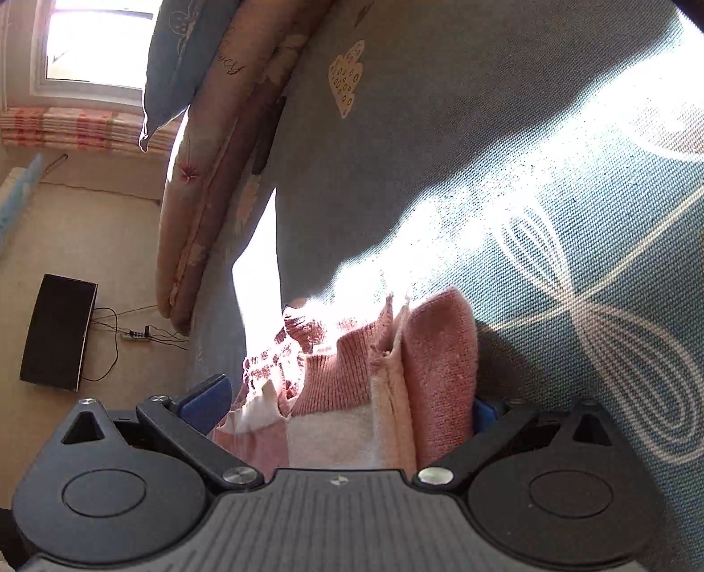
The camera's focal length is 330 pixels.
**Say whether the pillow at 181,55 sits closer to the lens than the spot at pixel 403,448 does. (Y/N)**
N.

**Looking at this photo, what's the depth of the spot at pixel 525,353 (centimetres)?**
11.4

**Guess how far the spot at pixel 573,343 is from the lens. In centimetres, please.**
9.7

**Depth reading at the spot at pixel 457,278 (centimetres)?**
15.2

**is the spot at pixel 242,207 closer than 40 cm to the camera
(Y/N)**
N.

